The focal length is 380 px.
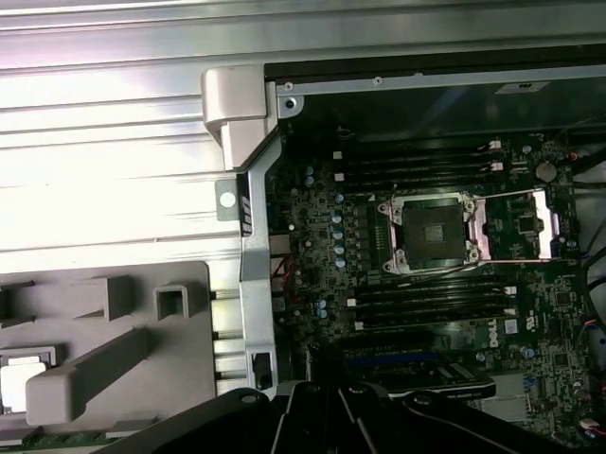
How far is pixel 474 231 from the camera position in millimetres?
350

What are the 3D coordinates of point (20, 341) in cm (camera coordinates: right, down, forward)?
(-27.2, 10.5, 35.9)

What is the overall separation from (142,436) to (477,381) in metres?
0.275

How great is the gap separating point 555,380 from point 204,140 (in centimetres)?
41.3

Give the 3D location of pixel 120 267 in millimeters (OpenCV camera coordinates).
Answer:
(-178, 33, 367)

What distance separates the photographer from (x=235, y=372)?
0.367 m

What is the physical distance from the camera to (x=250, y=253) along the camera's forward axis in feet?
0.711

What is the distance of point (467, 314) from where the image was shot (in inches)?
13.86

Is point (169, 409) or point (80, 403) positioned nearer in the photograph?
point (80, 403)

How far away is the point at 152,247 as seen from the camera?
371 millimetres

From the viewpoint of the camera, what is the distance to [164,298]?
0.336m

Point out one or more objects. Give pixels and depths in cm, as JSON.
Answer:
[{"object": "grey fixture", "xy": [185, 370], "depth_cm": 36.3}]

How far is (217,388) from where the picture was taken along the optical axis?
36.6cm

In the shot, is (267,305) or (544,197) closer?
(267,305)

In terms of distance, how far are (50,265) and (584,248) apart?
0.527 meters

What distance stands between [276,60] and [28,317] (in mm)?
349

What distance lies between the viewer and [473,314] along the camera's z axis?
346 mm
